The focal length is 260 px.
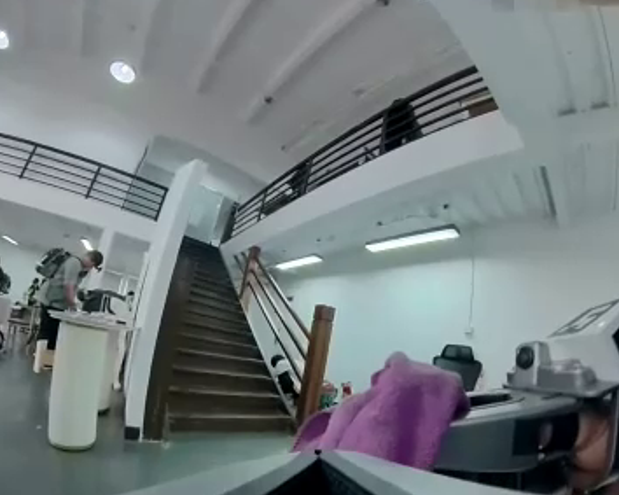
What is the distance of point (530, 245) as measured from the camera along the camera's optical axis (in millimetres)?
2313

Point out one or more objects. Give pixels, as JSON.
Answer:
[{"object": "cloth", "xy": [385, 411]}]

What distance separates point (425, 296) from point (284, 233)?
2116 millimetres

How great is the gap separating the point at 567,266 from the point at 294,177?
159.62 inches

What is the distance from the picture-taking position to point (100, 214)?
4.674 m

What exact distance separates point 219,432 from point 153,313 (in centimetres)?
111.9

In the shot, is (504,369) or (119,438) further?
(504,369)

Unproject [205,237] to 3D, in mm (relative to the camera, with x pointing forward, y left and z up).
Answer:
(7194, 2836, 360)

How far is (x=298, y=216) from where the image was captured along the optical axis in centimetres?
353.7

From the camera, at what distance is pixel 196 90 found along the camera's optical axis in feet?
20.606

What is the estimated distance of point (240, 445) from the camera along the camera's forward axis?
1573 mm

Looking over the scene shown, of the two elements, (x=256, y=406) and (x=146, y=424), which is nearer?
(x=146, y=424)

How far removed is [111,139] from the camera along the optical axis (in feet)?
17.354

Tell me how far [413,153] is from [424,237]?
876mm

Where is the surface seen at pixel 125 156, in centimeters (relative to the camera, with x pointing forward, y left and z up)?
(546.7, 407.5, 223.4)

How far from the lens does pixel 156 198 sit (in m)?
5.684

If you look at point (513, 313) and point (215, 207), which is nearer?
point (513, 313)

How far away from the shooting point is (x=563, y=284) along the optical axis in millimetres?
1913
